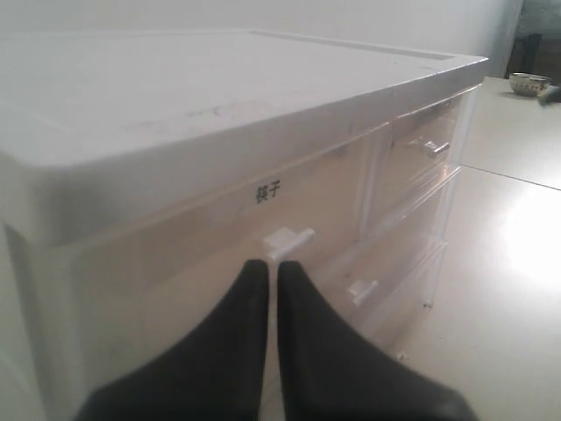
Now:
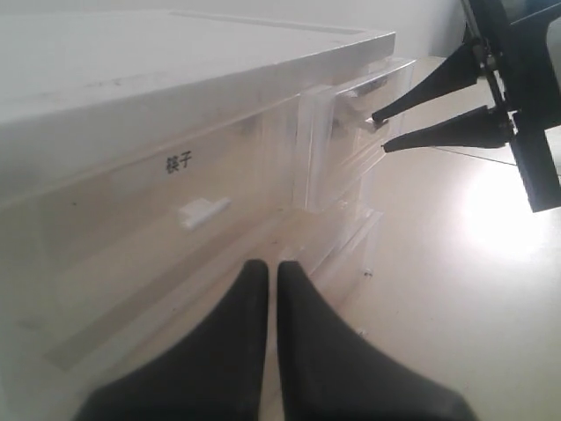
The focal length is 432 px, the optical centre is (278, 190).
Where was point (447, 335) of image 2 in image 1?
[499, 371]
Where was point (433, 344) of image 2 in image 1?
[484, 380]
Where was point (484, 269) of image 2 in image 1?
[538, 303]
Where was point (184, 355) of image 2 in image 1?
on the gripper
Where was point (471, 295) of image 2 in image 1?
[524, 331]
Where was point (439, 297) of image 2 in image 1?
[491, 330]
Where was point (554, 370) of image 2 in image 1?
out of view
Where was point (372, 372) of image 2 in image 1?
on the gripper
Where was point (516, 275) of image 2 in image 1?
out of view
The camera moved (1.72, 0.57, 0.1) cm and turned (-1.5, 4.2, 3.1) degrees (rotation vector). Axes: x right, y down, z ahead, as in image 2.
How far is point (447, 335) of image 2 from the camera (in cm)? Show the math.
Match in image 1: (499, 371)
Lens distortion: small
With the camera's turn undone = (499, 371) rotated by (1.5, -4.2, -3.1) degrees = (467, 341)
Disparity in x = 467 − 447 = 20 px
Pixels from centre = 467 − 278 = 189 px
Depth = (focal length × move right − pixels from centre × move ahead) / disparity = (432 × 1.72 − 189 × 0.1) / 20 = (743.04 − 18.9) / 20 = 724.14 / 20 = 36.2 cm
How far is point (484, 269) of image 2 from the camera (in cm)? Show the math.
Match in image 1: (538, 303)
Lens distortion: small
With the camera's turn undone = (538, 303) rotated by (1.5, -4.2, -3.1) degrees = (500, 274)
Disparity in x = 500 − 484 = 16 px
Pixels from centre = 500 − 278 = 222 px
Depth = (focal length × move right − pixels from centre × move ahead) / disparity = (432 × 1.72 − 222 × 0.1) / 16 = (743.04 − 22.2) / 16 = 720.84 / 16 = 45.1 cm
